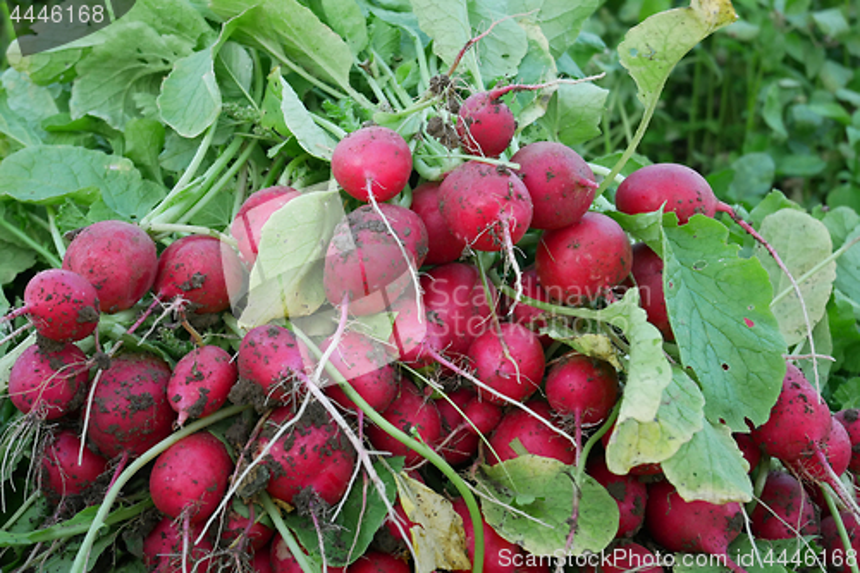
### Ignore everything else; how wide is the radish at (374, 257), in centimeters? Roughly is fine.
4 centimeters

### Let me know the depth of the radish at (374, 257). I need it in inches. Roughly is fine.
10 inches

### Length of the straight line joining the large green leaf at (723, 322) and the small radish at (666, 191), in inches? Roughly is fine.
2 inches

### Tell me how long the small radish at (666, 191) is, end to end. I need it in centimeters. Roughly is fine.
4 centimeters

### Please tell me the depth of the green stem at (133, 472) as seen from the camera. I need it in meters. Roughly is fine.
0.25 meters

